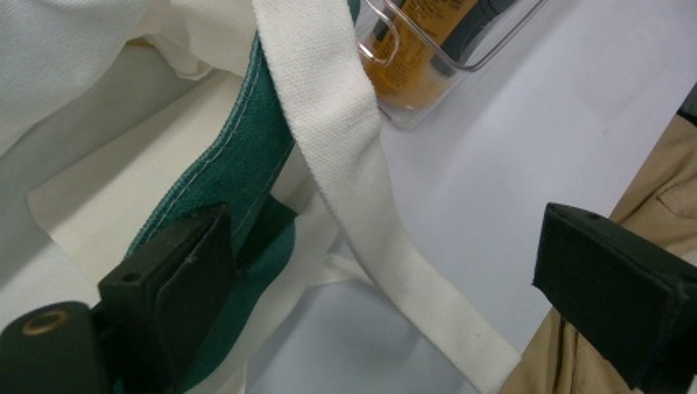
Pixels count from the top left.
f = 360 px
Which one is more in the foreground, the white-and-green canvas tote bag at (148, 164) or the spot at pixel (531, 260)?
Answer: Pretty sure it's the white-and-green canvas tote bag at (148, 164).
